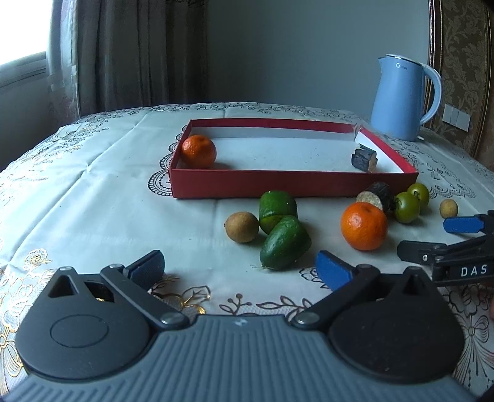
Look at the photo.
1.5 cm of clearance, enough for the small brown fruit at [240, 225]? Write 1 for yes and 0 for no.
0
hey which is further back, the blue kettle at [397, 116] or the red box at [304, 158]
blue kettle
